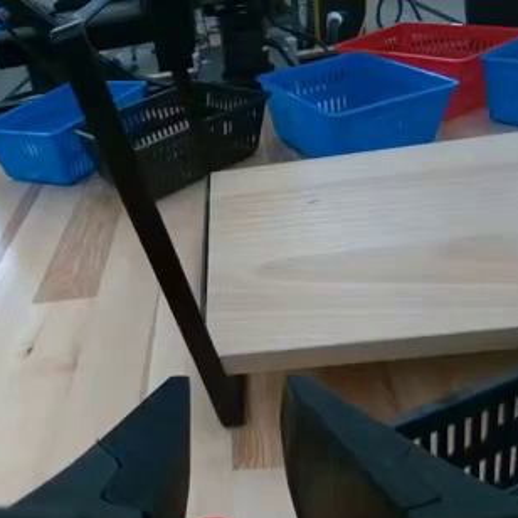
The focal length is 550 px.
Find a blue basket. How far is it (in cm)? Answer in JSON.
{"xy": [335, 93], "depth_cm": 57.0}
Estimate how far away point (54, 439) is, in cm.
25.8
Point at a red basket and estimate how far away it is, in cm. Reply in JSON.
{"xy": [421, 41], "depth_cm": 59.8}
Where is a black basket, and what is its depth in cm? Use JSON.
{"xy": [174, 165], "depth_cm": 47.2}
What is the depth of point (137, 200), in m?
0.186
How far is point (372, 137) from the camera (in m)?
0.445
